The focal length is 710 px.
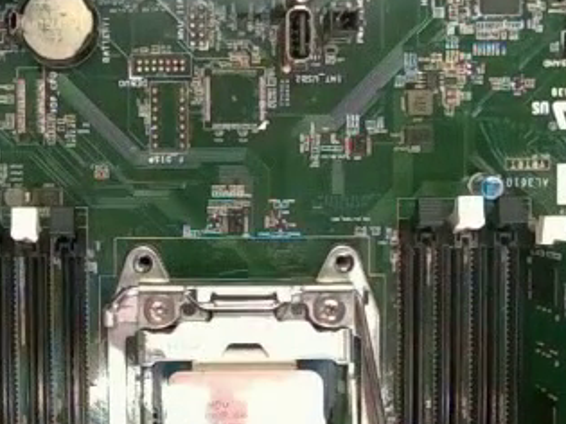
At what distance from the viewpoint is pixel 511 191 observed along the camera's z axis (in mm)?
209

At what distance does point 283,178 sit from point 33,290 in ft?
0.252

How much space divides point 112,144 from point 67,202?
0.021 m

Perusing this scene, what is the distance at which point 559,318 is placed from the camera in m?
0.187

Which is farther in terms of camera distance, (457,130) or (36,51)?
(457,130)

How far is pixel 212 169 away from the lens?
0.200 metres

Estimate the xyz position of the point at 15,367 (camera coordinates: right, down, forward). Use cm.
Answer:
(-7.5, 4.4, 19.4)

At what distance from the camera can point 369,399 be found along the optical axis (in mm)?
206

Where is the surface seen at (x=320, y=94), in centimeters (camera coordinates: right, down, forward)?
(1.0, -3.3, 20.2)

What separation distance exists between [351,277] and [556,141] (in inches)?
2.73

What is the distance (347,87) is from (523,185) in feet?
0.187

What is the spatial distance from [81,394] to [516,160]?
13.9cm

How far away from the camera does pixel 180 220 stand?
200 millimetres

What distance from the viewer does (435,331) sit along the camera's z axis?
20.7cm

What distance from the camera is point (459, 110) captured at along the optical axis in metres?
0.207

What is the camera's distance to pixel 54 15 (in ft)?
0.613

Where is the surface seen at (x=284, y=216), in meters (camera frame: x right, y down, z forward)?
(0.000, 0.001, 0.203)

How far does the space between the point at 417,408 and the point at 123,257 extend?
9.3cm

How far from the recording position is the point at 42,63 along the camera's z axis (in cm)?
19.3
